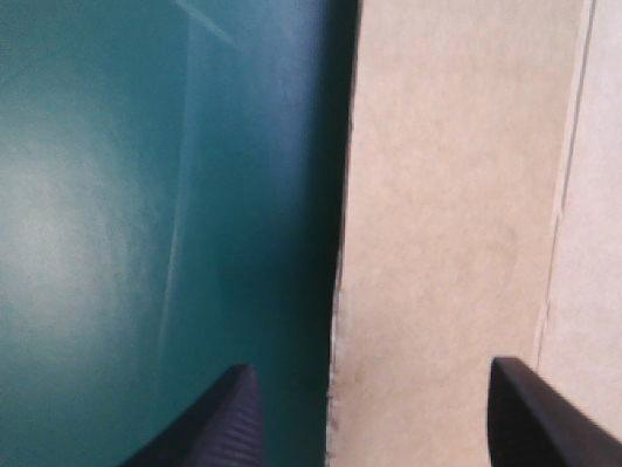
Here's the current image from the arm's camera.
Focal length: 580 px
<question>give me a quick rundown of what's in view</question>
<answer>A smooth teal-green surface with a soft glare fills the left side, and flat tan cardboard with a lengthwise crease or seam covers the right. Two dark, blurry gripper fingers poke in from the bottom edge.</answer>
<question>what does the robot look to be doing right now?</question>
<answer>It seems to be lining up its open gripper over the edge of a piece of cardboard, maybe to pick it up, though one frame can't confirm that.</answer>
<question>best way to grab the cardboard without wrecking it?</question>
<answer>Pinch it lightly by its edge and keep the force low so it doesn't crease or crush.</answer>
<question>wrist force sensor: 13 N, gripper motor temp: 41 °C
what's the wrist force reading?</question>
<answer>13 N</answer>
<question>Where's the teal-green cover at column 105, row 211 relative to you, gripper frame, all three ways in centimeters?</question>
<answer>left by 8.2 centimetres, up by 2.1 centimetres and forward by 7.1 centimetres</answer>
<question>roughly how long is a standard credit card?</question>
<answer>About 8.6 cm along its long side.</answer>
